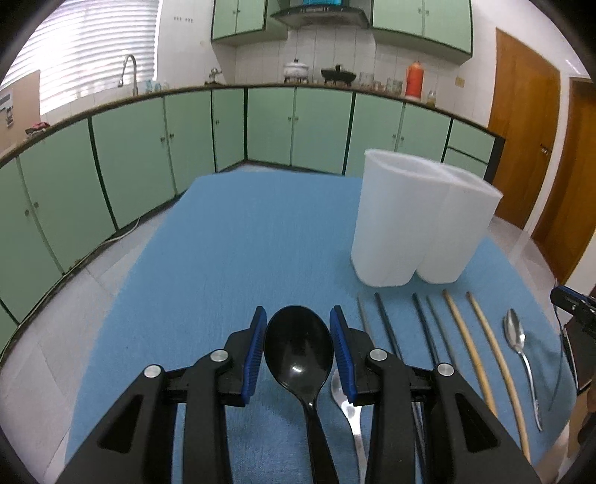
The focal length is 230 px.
depth to the black plastic spoon at pixel (298, 354)	10.3cm
closer to camera (the blue table at pixel (231, 261) vs the white two-compartment holder at pixel (417, 220))	the white two-compartment holder
the point at (181, 301) distance to camera	19.0cm
farther target (the point at (128, 153), the point at (435, 253))	the point at (128, 153)
